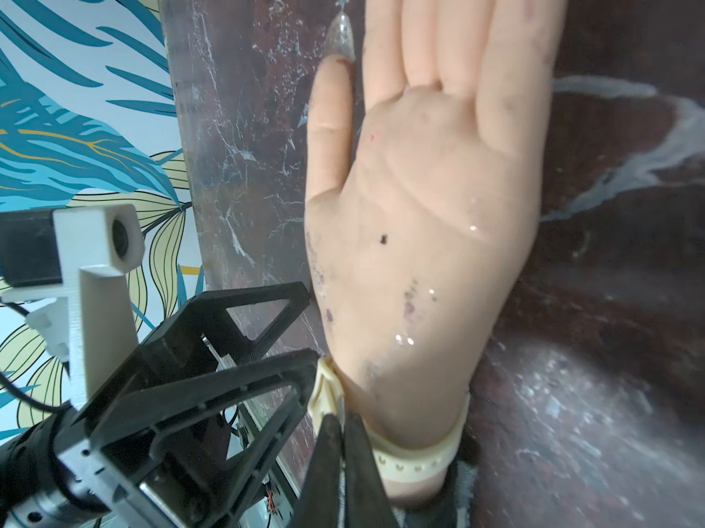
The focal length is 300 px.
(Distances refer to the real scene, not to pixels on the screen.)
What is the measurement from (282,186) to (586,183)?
0.611 feet

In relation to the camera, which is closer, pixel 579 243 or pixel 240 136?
pixel 579 243

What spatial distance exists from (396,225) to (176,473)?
4.68 inches

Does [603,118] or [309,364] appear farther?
[309,364]

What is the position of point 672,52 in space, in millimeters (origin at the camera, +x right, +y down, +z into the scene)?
(69, -43, 66)

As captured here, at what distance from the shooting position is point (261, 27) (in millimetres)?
199

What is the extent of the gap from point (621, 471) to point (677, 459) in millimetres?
15

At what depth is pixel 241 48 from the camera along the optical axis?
23.0 cm

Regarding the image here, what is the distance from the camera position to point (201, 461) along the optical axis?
4.60 inches

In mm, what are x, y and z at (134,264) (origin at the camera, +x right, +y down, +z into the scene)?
(-112, 0, 148)

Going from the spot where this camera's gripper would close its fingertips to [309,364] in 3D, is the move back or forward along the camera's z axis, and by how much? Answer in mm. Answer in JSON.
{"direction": "forward", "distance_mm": 28}

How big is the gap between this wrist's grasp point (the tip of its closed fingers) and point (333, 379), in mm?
15

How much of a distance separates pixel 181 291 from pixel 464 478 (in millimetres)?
599

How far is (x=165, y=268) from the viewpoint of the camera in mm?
559

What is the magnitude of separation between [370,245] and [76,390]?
14.6 cm

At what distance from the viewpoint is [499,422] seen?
0.119m

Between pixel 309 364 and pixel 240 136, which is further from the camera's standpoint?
pixel 240 136

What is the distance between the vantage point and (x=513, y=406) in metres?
0.113

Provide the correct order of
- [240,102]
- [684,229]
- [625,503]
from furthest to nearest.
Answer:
[240,102], [625,503], [684,229]

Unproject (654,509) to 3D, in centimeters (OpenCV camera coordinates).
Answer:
(8.3, 6.3, 8.7)

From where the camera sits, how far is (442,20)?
0.076m

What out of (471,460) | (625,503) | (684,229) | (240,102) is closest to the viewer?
(684,229)

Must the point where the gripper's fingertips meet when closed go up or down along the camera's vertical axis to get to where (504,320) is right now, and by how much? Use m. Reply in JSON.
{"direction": "up", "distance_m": 0.031}

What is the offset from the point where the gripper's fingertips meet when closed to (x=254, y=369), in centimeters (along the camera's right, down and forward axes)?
(-3.6, -1.0, 2.2)

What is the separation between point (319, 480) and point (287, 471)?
359 mm

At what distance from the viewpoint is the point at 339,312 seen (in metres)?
0.098

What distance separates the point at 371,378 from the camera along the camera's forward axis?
95 millimetres
